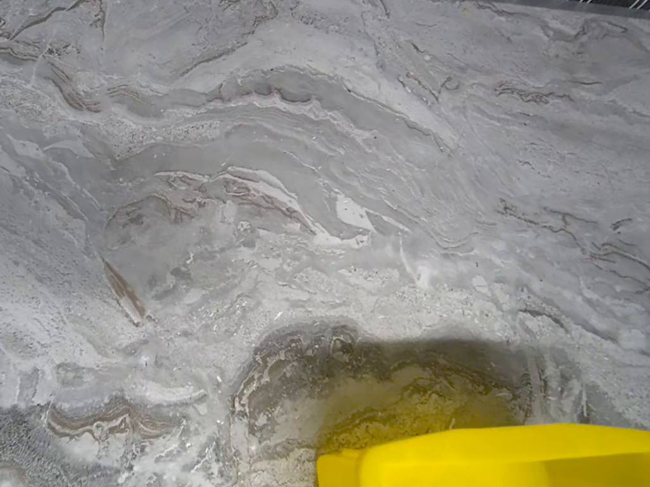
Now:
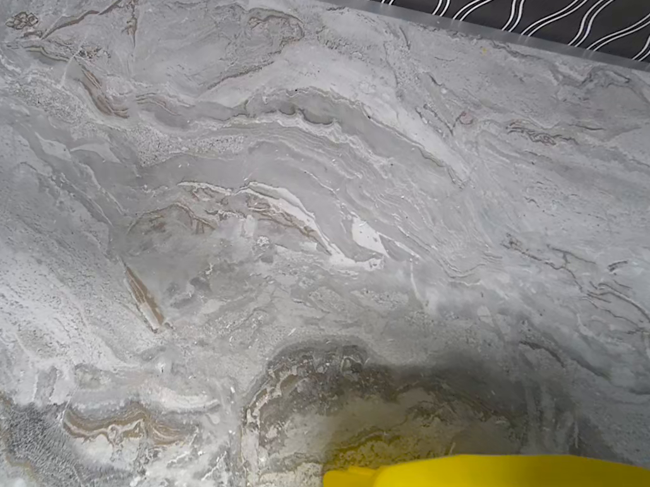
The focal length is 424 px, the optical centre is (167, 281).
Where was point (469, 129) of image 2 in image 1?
[456, 95]
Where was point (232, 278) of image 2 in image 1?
[214, 265]
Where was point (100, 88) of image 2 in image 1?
[70, 84]
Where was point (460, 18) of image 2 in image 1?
out of view
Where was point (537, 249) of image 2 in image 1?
[533, 212]
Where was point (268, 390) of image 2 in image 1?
[256, 377]
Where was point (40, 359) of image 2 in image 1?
[22, 361]
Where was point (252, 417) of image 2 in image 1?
[240, 406]
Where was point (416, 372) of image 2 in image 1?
[410, 349]
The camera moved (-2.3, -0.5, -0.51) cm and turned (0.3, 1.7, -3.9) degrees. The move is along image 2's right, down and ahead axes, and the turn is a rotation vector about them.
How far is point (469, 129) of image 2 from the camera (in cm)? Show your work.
Match in image 1: (456, 95)
Lens distortion: small, but non-square pixels can throw off triangulation
Depth ≈ 38.6 cm
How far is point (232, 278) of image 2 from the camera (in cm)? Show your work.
Match in image 1: (214, 265)
Lens distortion: small
Corrected for the turn = (214, 265) rotated by (-0.3, -1.7, 3.9) degrees = (202, 270)
Parallax in x = 202 - 232 = -30 px
Pixels from centre = 202 - 167 = 35 px
Depth = (focal length · move right - pixels from centre · move ahead) / parallax = (424 · (-2.3) - 35 · (-0.51)) / (-30) = (-975.2 - (-17.85)) / (-30) = -957.35 / (-30) = 31.9 cm
